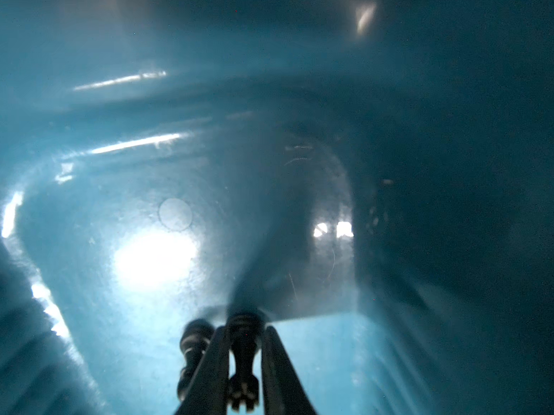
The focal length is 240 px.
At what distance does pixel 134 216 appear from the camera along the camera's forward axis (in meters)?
0.080

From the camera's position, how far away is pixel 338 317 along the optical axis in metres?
0.104

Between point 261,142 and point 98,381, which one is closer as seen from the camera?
point 261,142

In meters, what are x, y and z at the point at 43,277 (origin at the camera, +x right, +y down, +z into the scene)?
(-0.094, 0.026, 0.085)

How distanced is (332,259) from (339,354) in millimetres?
48

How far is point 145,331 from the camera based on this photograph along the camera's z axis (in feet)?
0.327

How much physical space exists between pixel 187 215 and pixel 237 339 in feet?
0.161

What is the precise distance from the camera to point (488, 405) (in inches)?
2.39

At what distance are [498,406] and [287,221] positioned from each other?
62 millimetres

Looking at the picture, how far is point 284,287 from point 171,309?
0.048 meters

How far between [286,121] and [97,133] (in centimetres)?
5.7

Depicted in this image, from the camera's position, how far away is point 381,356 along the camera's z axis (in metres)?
0.105

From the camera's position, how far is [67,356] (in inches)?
3.89

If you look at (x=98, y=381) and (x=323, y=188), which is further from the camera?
(x=98, y=381)

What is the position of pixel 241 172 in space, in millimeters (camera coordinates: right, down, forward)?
(-12, -11, 77)

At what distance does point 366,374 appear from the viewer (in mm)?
115

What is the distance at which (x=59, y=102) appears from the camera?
58 mm

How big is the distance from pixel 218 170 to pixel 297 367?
9.3 cm

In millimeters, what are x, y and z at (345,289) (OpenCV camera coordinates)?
(26, 30, 98)

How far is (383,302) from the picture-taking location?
0.094 m
